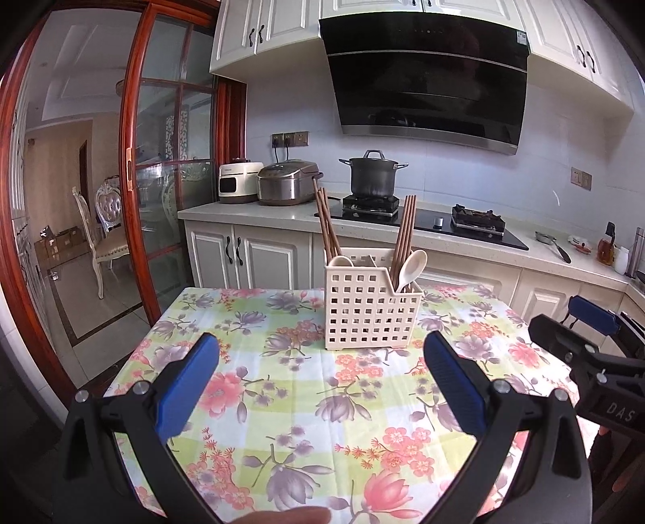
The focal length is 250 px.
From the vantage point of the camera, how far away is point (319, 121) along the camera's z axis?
1.262 meters

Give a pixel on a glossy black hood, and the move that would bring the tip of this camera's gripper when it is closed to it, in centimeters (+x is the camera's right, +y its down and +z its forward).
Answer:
(427, 77), offset (45.5, -83.8, 63.1)

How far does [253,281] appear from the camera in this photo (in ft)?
3.576

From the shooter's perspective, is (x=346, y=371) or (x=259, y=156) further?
(x=259, y=156)

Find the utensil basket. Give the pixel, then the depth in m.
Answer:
(373, 310), 0.353 m

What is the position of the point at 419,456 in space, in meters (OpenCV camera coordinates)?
(0.111, 0.215, 0.202)

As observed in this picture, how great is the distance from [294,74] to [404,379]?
1.627 m

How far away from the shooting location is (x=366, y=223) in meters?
0.820

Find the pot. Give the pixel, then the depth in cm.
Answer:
(373, 175), 92.0 cm

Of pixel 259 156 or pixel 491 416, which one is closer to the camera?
pixel 491 416

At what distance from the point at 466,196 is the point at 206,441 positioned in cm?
136.5

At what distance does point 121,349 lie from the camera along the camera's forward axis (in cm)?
122.7

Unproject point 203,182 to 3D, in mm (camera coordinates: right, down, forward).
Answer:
(-781, -547, 1453)

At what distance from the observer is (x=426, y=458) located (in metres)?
0.198

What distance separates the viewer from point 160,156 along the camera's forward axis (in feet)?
3.550

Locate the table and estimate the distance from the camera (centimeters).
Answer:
(298, 383), 31.7 centimeters

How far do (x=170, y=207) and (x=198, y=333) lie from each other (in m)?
1.178

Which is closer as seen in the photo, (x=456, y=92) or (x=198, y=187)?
(x=456, y=92)

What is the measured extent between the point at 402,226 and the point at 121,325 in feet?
6.789

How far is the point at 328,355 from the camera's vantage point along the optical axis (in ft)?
1.228

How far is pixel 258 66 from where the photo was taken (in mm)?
1051
